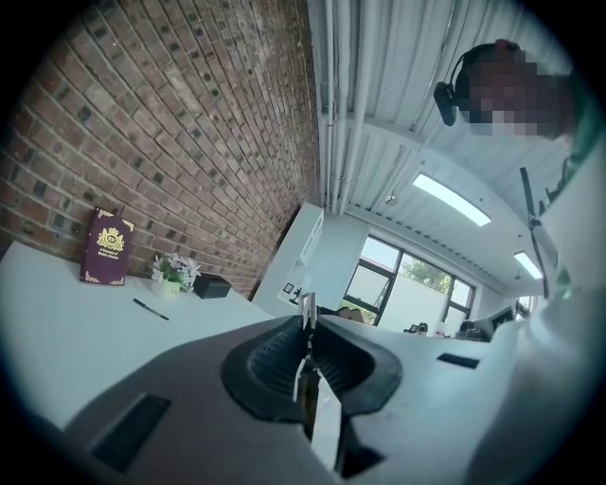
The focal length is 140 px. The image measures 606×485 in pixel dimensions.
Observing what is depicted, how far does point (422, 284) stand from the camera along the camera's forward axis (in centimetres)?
265.2

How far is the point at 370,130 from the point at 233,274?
1.96 metres

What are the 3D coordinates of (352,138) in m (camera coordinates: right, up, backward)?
(0.506, 1.099, -1.273)

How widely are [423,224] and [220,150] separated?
3.28 meters

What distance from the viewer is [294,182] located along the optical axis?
143.8 cm

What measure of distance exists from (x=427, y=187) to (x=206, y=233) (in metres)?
2.09

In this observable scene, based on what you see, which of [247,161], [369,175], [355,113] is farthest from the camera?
[369,175]

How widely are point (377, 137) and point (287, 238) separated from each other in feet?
5.62

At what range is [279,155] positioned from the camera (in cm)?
101.6

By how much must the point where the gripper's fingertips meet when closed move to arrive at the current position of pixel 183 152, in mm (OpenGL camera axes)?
(-500, 420, -304)

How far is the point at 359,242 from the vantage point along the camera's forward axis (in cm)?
282.5

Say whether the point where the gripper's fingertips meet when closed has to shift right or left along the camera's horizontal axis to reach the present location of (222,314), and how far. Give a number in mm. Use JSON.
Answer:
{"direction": "left", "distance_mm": 415}

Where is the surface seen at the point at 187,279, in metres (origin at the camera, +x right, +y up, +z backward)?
(-0.468, -0.149, -0.463)

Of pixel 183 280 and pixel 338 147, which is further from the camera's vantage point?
pixel 338 147

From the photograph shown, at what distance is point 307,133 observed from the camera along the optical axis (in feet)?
3.95

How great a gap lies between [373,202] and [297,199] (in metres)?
1.75

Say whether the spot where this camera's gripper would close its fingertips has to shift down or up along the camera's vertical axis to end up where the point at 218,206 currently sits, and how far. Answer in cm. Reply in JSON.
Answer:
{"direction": "up", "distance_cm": 25.3}

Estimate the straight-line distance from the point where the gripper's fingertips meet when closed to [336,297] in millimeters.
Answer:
2733

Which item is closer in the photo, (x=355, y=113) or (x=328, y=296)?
(x=355, y=113)

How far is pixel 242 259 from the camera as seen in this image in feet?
3.76

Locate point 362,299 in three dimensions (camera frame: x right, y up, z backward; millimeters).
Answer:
(1192, -1197, -2735)

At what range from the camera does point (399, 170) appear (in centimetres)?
166.6

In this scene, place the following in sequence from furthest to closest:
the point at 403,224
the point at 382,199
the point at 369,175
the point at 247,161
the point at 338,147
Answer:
the point at 403,224 → the point at 382,199 → the point at 369,175 → the point at 338,147 → the point at 247,161

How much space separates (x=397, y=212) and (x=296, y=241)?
85.01 inches

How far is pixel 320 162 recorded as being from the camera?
1855mm

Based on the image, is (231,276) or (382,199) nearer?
(231,276)

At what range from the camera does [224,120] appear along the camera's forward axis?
1.636 ft
